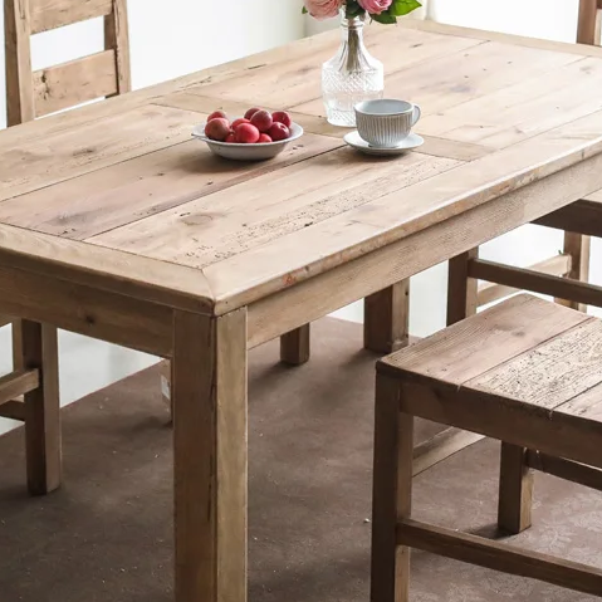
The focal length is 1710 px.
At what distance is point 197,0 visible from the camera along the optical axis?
5.69m

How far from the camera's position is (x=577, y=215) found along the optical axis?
3815mm

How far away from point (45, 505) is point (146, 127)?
0.82 meters

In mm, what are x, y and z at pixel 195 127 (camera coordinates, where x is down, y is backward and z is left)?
(-328, -3236, 200)

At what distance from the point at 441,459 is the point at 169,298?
0.92 m

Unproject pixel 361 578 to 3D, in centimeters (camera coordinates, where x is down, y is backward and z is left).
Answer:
(52, -324, -11)

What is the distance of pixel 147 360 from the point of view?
14.0 feet

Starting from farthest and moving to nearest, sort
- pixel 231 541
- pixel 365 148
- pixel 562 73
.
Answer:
pixel 562 73 > pixel 365 148 > pixel 231 541

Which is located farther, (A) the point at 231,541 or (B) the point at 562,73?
(B) the point at 562,73

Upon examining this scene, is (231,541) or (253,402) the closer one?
(231,541)

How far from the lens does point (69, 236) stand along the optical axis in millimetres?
2634

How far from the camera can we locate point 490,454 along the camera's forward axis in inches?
149

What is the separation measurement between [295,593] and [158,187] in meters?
0.82

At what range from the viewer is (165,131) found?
10.7 feet

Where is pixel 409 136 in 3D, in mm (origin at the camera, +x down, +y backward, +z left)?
(-302, -3149, -198)

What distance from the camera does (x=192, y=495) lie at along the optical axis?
248cm

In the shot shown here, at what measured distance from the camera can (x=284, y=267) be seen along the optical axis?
2.51 m

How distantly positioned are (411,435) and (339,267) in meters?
0.47

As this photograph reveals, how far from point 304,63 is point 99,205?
1104 mm

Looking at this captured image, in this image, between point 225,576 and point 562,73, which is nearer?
point 225,576

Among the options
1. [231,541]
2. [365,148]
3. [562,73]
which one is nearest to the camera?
[231,541]

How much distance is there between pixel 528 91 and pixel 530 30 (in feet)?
7.63

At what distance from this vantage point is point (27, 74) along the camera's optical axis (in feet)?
12.0
